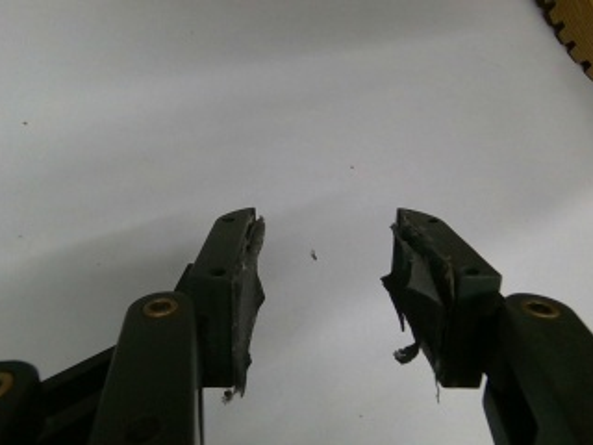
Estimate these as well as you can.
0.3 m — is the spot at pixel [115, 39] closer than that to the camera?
yes
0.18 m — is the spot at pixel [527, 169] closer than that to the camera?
no
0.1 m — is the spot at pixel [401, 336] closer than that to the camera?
no
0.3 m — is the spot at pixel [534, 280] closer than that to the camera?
yes
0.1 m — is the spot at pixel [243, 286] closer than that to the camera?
yes
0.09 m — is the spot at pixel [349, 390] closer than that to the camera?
no
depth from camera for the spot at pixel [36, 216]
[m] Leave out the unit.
0.145
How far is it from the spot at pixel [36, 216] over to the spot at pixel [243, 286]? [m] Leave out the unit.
0.104
